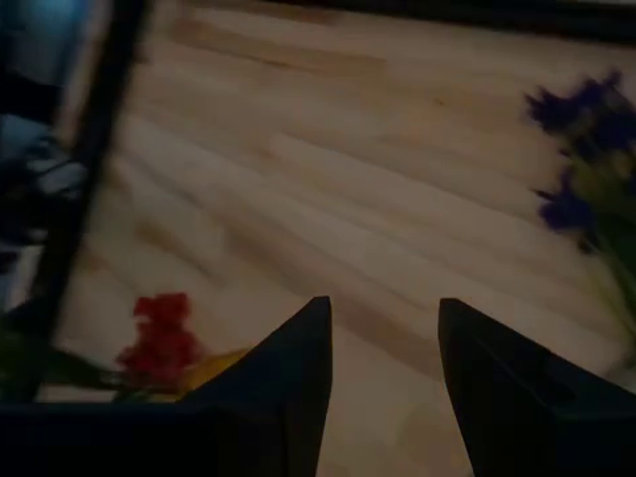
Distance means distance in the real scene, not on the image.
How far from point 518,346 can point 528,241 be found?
253 mm

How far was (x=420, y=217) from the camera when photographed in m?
0.35

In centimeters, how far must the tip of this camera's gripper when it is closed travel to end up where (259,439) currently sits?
6.6

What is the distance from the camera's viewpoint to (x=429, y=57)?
0.36 m

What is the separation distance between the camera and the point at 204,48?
0.55m

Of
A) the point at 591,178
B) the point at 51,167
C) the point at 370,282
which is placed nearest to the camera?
the point at 591,178

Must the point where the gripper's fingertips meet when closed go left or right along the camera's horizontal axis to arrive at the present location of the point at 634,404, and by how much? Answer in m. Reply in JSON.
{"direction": "right", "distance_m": 0.024}

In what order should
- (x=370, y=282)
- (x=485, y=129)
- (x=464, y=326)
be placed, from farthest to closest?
(x=370, y=282) > (x=485, y=129) > (x=464, y=326)

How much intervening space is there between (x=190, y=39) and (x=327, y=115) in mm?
265

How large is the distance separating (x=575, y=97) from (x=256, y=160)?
30.8 centimetres

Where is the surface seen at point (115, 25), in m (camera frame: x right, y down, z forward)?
(-0.295, -0.312, 0.650)

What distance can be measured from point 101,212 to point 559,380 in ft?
2.28

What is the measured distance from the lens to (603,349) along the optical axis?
265mm

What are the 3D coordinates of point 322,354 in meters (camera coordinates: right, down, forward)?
(0.001, 0.023, 0.084)

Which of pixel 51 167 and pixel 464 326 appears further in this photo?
pixel 51 167

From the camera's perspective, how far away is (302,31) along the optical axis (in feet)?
1.47

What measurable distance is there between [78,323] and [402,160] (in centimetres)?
56.2

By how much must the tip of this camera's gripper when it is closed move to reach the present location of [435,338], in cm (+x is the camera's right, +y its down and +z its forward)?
(7.5, 6.0, 22.6)

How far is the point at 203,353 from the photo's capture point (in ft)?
1.62

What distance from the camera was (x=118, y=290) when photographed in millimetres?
611

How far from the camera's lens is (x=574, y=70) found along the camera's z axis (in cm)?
29.0

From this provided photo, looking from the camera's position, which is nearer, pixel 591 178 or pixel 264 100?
pixel 591 178

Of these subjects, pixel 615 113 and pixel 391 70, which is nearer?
pixel 615 113

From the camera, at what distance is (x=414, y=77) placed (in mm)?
366

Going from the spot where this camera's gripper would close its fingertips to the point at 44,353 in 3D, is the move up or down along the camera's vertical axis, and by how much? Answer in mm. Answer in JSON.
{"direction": "down", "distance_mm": 53}

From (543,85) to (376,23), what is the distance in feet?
0.55

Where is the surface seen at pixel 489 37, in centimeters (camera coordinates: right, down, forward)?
(13.5, -15.8, 32.9)
